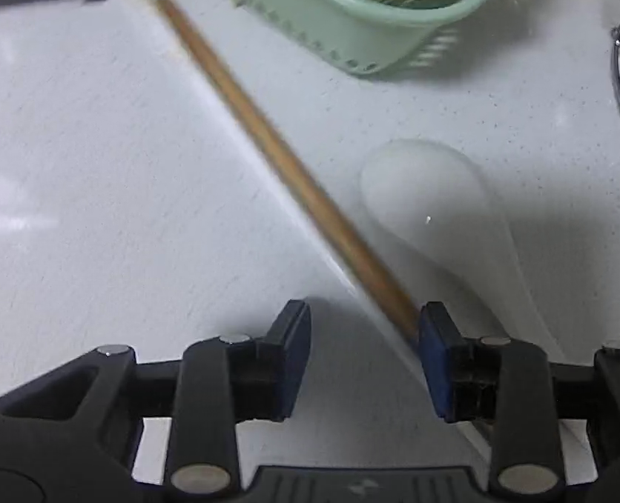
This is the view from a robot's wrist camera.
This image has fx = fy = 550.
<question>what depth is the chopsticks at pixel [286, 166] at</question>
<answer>From the viewpoint of this photo, the chopsticks at pixel [286, 166] is 196 millimeters away.</answer>
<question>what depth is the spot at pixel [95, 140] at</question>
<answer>From the viewpoint of this photo, the spot at pixel [95, 140] is 191 millimeters away.</answer>
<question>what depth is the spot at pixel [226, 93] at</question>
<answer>From the viewpoint of this photo, the spot at pixel [226, 93] is 203 millimeters away.</answer>
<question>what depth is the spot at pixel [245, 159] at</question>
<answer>From the viewpoint of this photo, the spot at pixel [245, 159] is 197 millimeters away.</answer>
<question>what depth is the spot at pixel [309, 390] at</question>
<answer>From the viewpoint of this photo, the spot at pixel [309, 390] is 176 millimeters away.</answer>
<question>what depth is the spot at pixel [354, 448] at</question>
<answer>From the viewpoint of this photo, the spot at pixel [354, 448] is 171 millimeters away.</answer>
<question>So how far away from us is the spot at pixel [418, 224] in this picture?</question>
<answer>The range from the camera to the spot at pixel [418, 224] is 189 millimeters.</answer>
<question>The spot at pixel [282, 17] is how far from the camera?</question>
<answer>The estimated depth of the spot at pixel [282, 17] from the camera is 190 millimeters.</answer>
